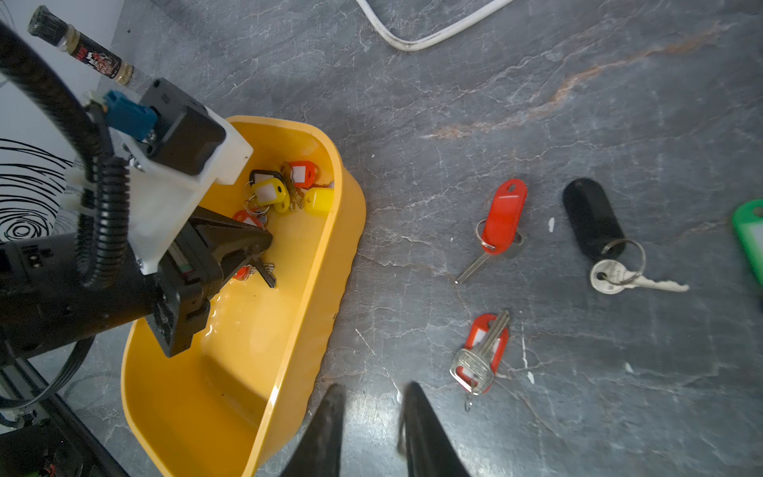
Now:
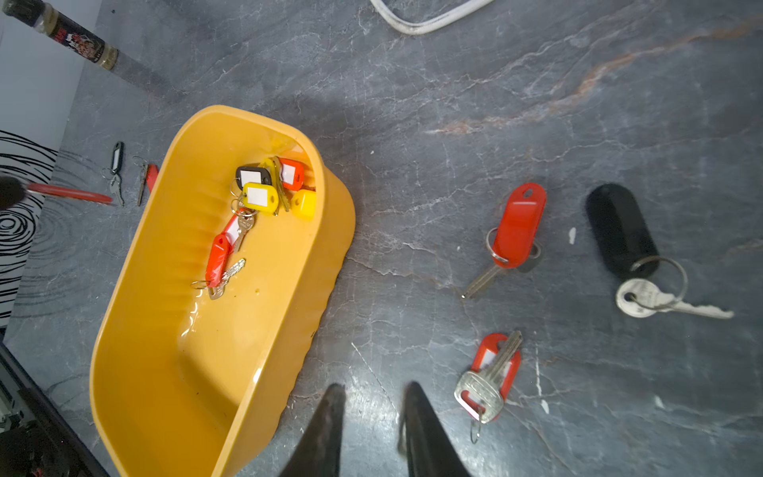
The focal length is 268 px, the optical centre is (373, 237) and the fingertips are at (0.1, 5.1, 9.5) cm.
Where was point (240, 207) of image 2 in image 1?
[252, 208]
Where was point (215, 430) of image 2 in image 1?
[245, 426]
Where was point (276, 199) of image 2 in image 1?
[288, 197]
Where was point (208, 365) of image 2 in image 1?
[231, 364]
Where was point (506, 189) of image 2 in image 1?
[493, 185]
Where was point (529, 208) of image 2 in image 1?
[512, 201]
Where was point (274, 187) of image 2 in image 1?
[286, 187]
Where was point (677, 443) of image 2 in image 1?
[645, 403]
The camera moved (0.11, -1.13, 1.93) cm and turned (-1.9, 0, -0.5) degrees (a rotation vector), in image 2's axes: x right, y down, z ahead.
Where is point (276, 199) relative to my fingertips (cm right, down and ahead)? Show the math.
Same point in image 1: (288, 197)
Lens distortion: small, but non-square pixels can throw off triangulation
Depth ≈ 22.9 cm
Right of the camera ≈ -8.3 cm
Down from the camera ≈ -3.0 cm
Offset = (right, down, depth) - fingertips = (-8.3, -3.0, 22.9) - (0.1, 5.1, 9.5) = (-8.4, -8.1, 13.4) cm
If I closed now, would that point be between the fingertips? no
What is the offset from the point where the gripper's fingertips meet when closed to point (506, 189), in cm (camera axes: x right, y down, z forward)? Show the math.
Same point in image 1: (493, 185)
Lens distortion: small
Without the rotation = (493, 185) rotated by (1.9, 0, 0.5) degrees = (494, 177)
Disparity in x = 494 - 506 = -12 px
Pixels from centre = 494 - 373 = 121 px
Depth = (focal length · move right - pixels from centre · move ahead) / disparity = (268 · 0.11 - 121 · 1.93) / (-12) = (29.48 - 233.53) / (-12) = -204.05 / (-12) = 17.0 cm
Right of the camera ≈ 8.5 cm
Down from the camera ≈ -2.8 cm
Offset = (right, down, depth) - fingertips = (8.5, -2.8, 17.0) - (0.1, 5.1, 9.5) = (8.4, -7.9, 7.5) cm
If I closed now, would that point be between the fingertips? no
